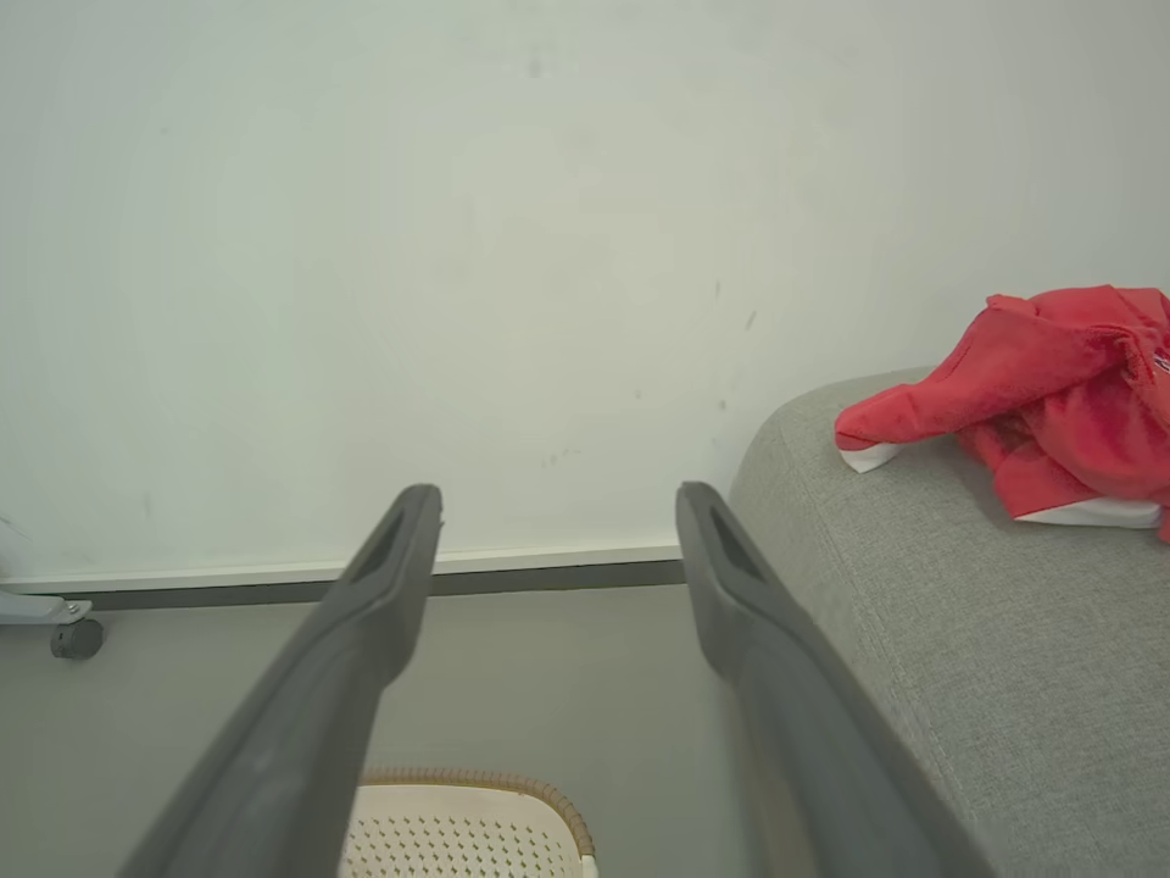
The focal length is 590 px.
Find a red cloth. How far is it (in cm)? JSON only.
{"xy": [1074, 394], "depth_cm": 25.3}
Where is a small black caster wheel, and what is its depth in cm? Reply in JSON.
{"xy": [77, 638], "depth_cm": 80.7}
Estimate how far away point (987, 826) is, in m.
0.205
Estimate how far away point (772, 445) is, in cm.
46.4
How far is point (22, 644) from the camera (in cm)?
87.0
